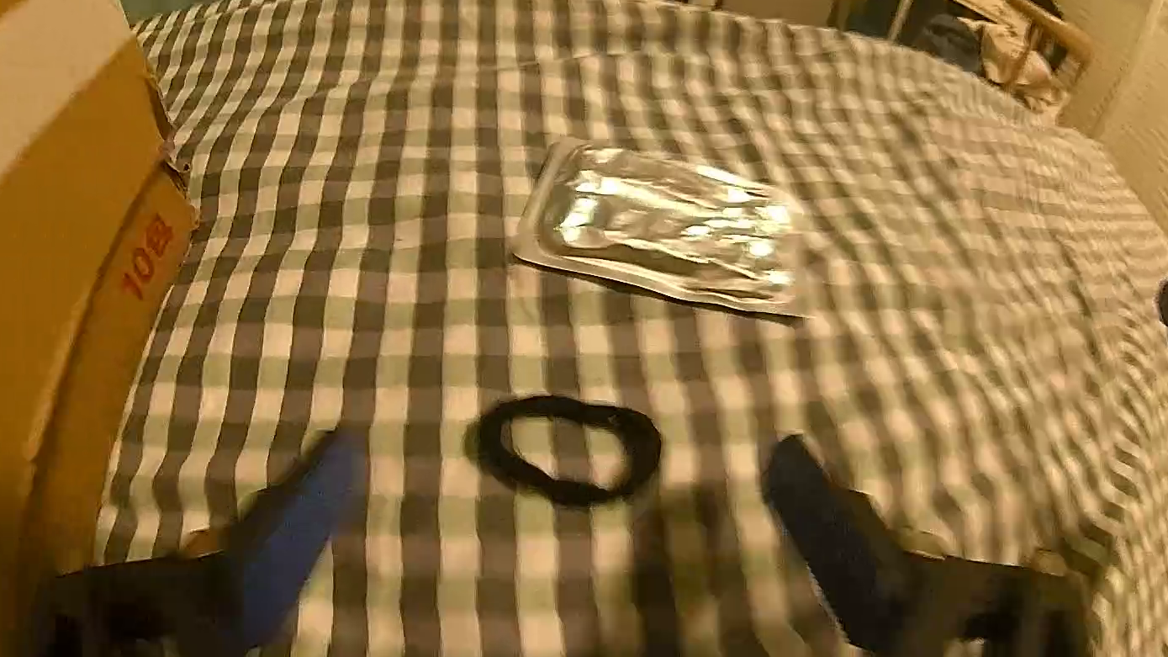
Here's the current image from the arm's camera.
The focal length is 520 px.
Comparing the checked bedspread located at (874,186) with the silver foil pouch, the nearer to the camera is the silver foil pouch.
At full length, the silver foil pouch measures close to 90 mm.
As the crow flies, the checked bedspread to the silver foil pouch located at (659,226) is 118 mm.
